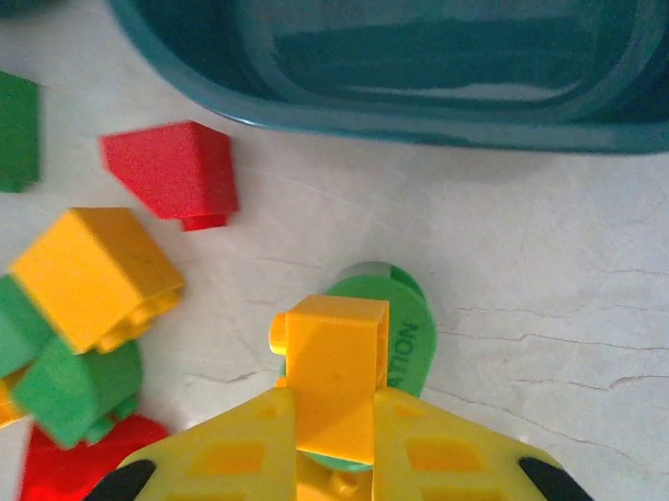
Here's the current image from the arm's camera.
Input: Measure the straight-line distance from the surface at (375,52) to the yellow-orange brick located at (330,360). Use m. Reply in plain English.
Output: Looks like 0.108 meters.
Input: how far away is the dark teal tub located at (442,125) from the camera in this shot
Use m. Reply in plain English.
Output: The dark teal tub located at (442,125) sits about 0.087 meters away.
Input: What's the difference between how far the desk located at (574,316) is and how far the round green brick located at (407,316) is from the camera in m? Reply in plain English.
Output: It's 0.026 meters farther away.
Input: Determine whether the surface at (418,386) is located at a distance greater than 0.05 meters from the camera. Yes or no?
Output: Yes.
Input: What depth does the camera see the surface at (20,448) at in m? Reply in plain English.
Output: Close to 0.185 meters.
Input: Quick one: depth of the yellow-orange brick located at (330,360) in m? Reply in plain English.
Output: It's about 0.086 meters away.
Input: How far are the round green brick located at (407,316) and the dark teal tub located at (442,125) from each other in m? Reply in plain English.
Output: ~0.058 meters
